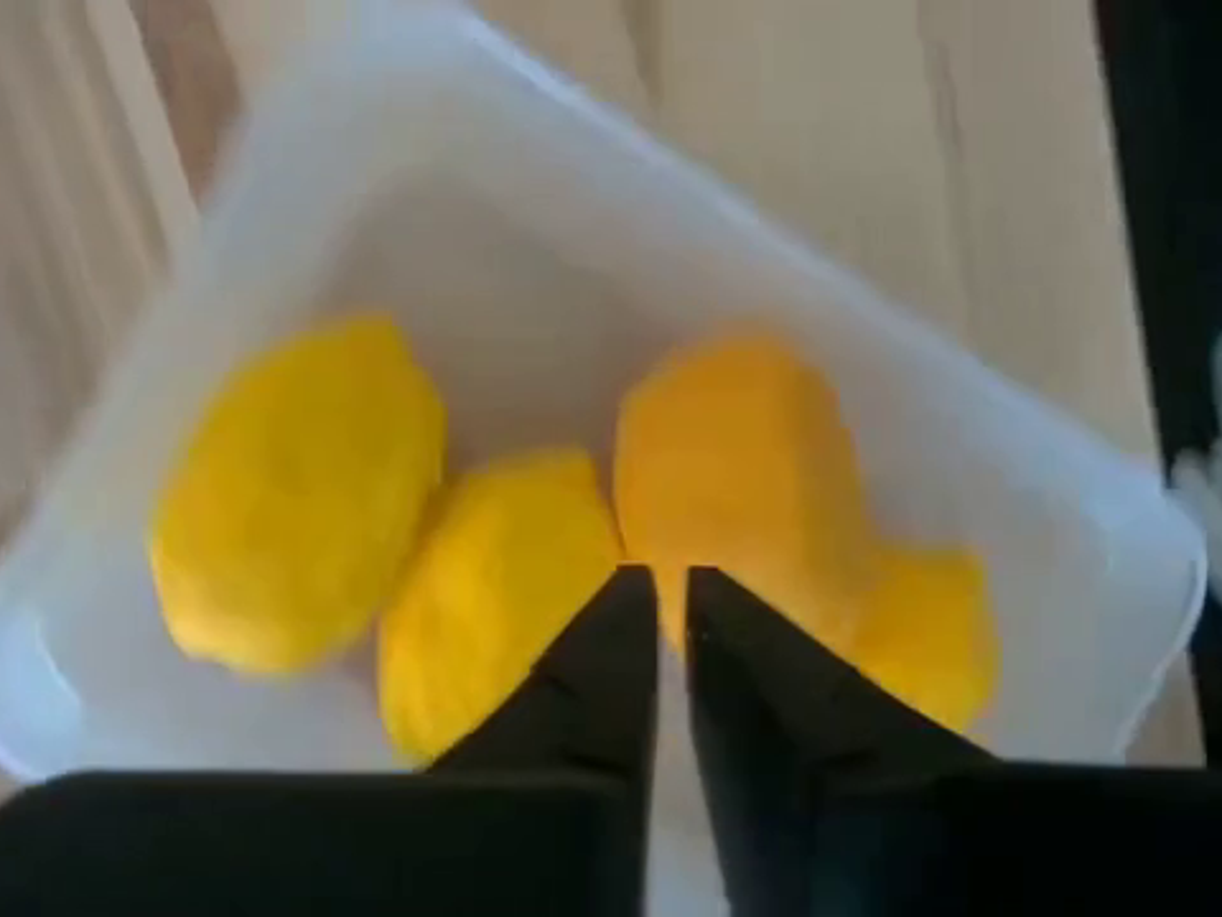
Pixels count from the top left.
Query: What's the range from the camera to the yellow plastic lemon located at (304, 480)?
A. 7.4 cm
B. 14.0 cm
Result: B
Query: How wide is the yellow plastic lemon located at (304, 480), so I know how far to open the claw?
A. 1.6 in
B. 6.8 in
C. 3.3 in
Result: A
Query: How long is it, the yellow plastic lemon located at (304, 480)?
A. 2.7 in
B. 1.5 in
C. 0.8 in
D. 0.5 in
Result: A
